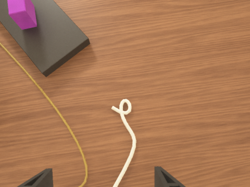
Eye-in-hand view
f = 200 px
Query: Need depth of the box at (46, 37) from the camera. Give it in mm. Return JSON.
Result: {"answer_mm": 349}
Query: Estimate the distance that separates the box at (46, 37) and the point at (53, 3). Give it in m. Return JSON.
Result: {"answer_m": 0.071}
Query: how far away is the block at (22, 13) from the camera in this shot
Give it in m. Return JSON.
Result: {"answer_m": 0.315}
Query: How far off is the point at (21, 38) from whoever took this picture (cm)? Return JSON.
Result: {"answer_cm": 34.8}
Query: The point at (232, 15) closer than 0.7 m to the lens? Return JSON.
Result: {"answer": true}
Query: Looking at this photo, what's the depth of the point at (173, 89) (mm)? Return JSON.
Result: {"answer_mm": 347}
